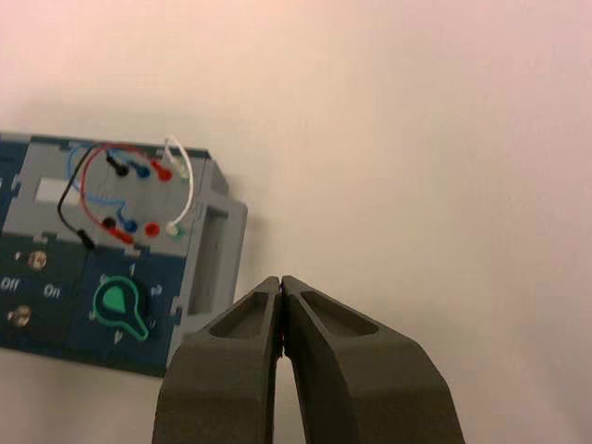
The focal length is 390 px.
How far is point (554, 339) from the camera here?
41.6 centimetres

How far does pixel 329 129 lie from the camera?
0.484 metres

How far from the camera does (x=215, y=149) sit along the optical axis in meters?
0.481

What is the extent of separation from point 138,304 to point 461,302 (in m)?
0.323

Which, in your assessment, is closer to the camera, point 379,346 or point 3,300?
point 379,346

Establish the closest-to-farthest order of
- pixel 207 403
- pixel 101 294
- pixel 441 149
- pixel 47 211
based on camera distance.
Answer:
pixel 207 403 < pixel 101 294 < pixel 47 211 < pixel 441 149

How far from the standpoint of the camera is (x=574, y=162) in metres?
0.466

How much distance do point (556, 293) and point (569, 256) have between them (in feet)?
0.141

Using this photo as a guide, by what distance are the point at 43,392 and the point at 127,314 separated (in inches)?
7.62

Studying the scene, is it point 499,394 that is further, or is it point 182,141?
point 182,141

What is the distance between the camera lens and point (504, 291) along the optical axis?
0.429m

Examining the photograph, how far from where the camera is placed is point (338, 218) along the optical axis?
0.455m

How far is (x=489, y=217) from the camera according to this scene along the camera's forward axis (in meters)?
0.451

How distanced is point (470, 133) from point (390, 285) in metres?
0.203

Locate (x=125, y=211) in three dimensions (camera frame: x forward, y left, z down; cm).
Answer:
(37.3, 16.9, -1.1)

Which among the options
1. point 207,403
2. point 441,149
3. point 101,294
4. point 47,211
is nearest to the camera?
point 207,403

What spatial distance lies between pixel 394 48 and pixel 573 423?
44.7cm

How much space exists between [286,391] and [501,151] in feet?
1.178

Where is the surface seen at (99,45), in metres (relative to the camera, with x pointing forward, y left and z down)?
(0.524, 0.276, -0.248)

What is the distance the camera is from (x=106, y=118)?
0.496 meters

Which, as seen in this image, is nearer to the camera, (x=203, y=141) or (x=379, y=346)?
(x=379, y=346)

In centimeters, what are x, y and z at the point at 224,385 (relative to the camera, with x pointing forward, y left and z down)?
(7.0, 1.3, 3.0)

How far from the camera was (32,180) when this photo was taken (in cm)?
38.4
